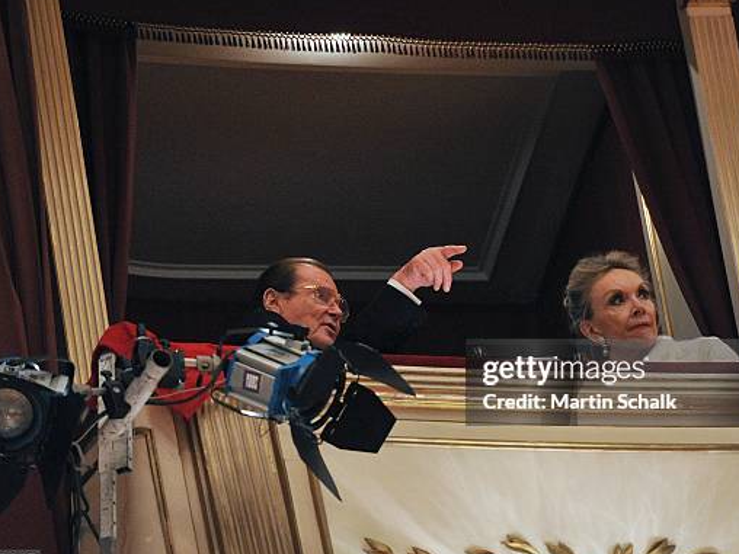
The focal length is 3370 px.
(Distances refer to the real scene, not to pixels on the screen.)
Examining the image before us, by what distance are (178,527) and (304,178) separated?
646 cm

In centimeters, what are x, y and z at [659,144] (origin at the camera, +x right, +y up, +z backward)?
(90, 41, -1043)

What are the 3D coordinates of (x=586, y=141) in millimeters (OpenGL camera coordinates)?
(772, 480, -11958)

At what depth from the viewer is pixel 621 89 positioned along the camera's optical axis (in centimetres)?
1061

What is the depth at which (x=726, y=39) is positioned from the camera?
10364mm

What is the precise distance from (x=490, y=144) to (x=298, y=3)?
71.7 inches

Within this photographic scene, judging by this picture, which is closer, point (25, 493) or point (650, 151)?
point (25, 493)

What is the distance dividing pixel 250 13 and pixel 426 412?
13.4 feet

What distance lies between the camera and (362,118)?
11.7 meters

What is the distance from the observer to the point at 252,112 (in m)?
11.5

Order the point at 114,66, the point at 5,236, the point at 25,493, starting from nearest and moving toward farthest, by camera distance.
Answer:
1. the point at 25,493
2. the point at 5,236
3. the point at 114,66

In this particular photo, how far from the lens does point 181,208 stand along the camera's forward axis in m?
12.6

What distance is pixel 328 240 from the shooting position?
13.2 m

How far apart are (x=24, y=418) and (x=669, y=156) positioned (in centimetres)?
544

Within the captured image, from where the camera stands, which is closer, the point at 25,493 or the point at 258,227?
the point at 25,493

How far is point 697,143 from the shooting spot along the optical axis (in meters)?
10.5

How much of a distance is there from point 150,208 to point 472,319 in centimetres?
164

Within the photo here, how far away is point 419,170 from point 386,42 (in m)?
1.87

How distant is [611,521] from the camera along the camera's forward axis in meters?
6.36

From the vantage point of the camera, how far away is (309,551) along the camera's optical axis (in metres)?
6.07

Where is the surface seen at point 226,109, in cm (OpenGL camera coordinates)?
(-49, 57, -1146)

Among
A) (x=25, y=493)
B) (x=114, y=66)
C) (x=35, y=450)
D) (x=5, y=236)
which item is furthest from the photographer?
(x=114, y=66)

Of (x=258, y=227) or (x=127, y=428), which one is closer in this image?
(x=127, y=428)
